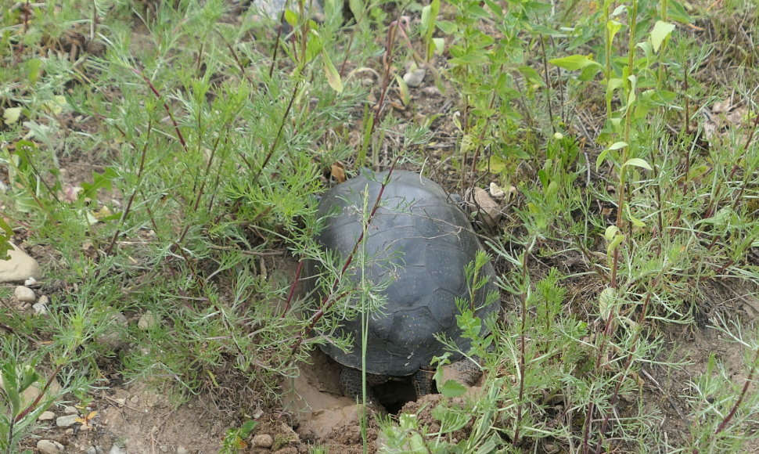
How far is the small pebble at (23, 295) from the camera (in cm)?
237.1
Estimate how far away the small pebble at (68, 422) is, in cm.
208.6
